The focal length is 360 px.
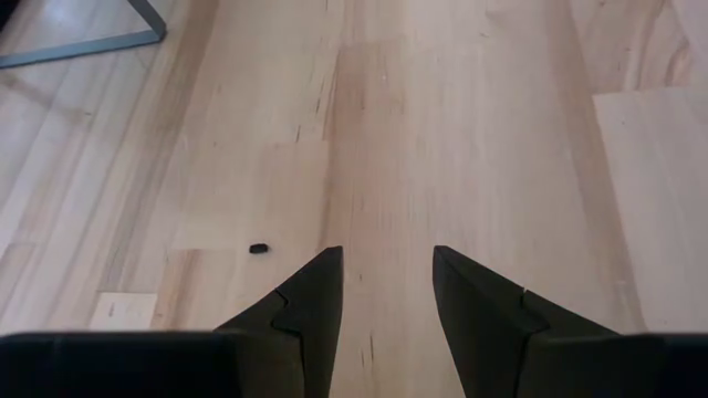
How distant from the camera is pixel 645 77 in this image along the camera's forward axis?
0.176m

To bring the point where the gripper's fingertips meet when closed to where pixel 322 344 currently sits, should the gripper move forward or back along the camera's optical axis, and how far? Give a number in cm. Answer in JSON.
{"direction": "back", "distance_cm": 3.3}

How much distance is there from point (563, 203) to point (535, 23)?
11.3cm

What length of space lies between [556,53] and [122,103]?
30.4 cm

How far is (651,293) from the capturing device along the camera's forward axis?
5.54 inches

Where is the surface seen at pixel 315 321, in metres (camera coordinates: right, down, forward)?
(-0.008, 0.023, 0.069)

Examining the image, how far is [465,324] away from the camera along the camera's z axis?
82 millimetres

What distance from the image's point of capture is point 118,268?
0.215 m

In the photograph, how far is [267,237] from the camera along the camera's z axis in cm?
19.6

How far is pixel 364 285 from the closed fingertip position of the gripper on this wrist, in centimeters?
6.6

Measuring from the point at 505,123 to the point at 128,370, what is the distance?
0.622ft

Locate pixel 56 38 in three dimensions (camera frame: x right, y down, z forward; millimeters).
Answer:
(-290, -159, 343)

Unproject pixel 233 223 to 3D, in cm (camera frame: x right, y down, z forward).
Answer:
(-7.1, 1.2, 20.5)

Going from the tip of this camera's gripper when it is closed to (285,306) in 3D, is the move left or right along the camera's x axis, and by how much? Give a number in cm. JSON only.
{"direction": "left", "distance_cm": 2.4}

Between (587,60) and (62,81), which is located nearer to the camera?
(587,60)

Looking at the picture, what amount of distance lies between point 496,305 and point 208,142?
8.54 inches

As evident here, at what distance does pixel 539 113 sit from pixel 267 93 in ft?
0.545

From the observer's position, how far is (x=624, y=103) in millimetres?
174

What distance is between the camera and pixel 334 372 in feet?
0.525

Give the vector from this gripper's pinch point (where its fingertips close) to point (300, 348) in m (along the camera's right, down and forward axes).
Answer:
(-0.019, 0.005, -0.051)

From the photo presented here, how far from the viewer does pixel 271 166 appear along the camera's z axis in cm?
21.4

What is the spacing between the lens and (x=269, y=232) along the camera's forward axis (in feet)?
0.646

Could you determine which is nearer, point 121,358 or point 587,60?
point 121,358

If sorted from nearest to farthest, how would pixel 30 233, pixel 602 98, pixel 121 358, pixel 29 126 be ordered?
pixel 121 358 < pixel 602 98 < pixel 30 233 < pixel 29 126

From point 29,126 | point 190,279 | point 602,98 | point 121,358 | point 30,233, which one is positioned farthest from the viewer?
point 29,126

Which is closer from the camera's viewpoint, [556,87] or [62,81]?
[556,87]

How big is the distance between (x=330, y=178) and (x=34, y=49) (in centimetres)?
35.9
